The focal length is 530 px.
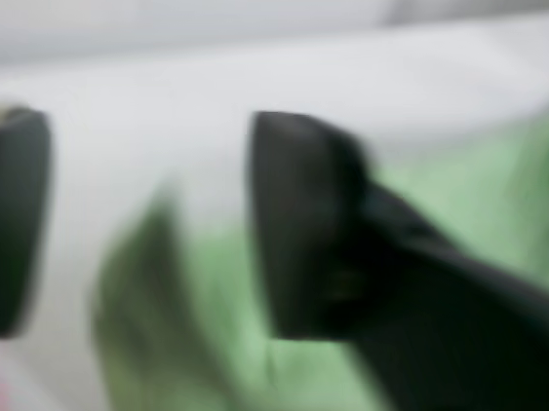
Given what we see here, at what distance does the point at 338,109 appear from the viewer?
503 millimetres

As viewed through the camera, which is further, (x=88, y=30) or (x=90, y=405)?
(x=88, y=30)

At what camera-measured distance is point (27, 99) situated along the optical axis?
47.9 cm

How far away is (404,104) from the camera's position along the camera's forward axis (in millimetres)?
513

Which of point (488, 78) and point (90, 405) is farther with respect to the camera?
point (488, 78)

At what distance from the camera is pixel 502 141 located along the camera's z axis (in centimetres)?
49.8

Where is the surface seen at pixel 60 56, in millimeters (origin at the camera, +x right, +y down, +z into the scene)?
(-213, -151, 495)

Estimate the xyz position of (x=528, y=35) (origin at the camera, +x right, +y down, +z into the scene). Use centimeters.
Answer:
(24.8, -17.3, 58.6)

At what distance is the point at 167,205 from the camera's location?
1.407 feet

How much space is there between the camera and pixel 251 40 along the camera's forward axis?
1.775 ft

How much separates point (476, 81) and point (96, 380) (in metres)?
0.43

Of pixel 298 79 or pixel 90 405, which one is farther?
pixel 298 79

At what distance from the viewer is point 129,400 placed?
1.107ft

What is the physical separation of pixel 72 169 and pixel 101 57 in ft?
0.46

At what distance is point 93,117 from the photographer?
47.3 centimetres

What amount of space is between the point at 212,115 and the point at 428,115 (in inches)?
7.58

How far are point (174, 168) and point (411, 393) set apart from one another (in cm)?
39.0

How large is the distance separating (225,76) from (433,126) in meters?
0.19

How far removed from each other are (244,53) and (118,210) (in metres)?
0.22

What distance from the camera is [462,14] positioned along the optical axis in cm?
58.7

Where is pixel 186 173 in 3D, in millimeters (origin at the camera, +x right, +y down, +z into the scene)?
(-76, -27, 449)
